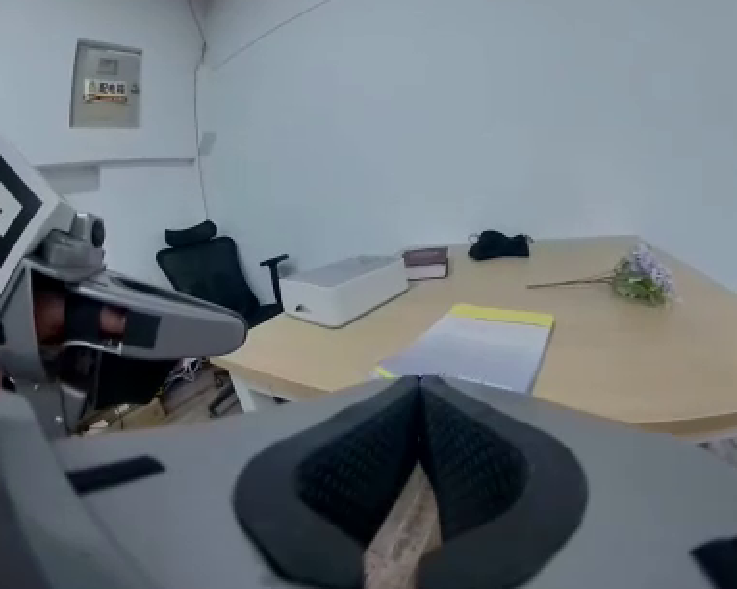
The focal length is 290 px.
Which is further into the scene, the spot at (333,31) or the spot at (331,280)?

spot at (333,31)

Which is nearer to the camera, would you say: the spot at (399,293) or the spot at (308,120)?

spot at (399,293)

Q: distance between the spot at (333,31) and the spot at (399,293)? (in meters) Digits only.

1.429

Depth-wise, how much farther is the spot at (193,195) than the spot at (516,197)? (in meters) Digits only.

0.883

How far away from the viewer does the spot at (468,222) sit? (in meters) Digits only.

1.166

